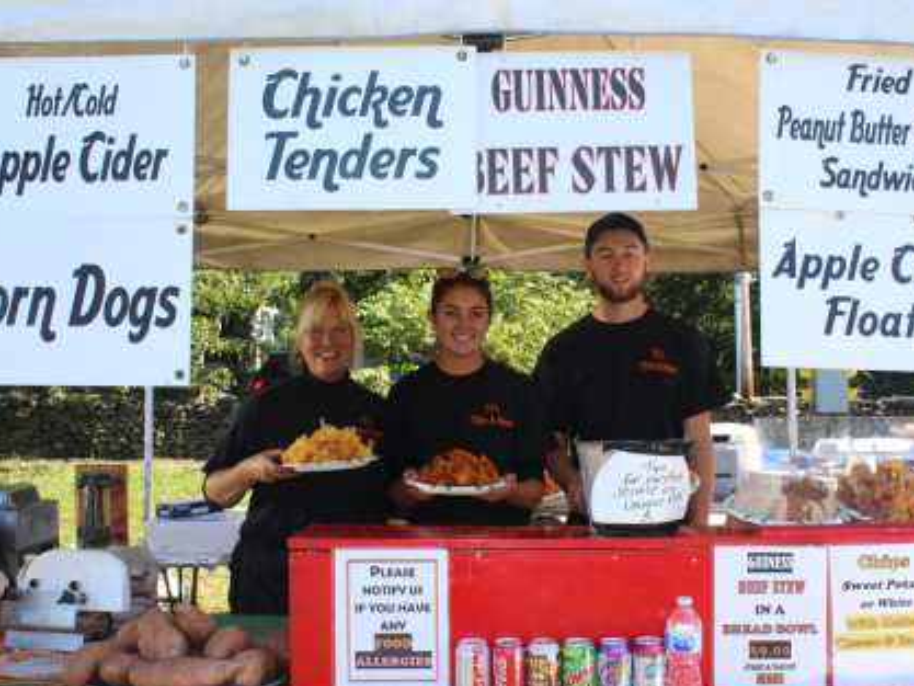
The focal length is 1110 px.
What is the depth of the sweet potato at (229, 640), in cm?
243.7
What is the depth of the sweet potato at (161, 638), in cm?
239.6
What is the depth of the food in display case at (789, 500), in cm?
270.7
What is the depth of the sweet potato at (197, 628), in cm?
249.8
